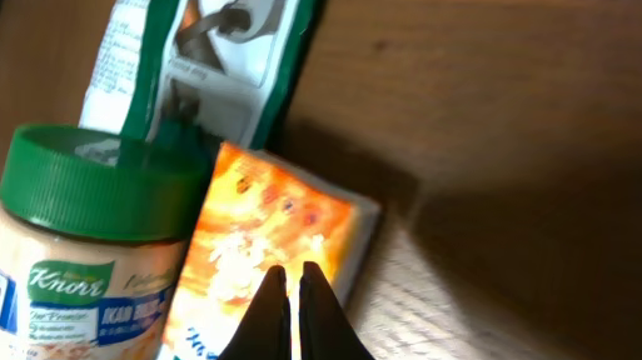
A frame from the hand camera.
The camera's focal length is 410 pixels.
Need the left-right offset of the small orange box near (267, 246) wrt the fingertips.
left 6 millimetres
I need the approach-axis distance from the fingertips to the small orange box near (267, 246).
about 24 millimetres
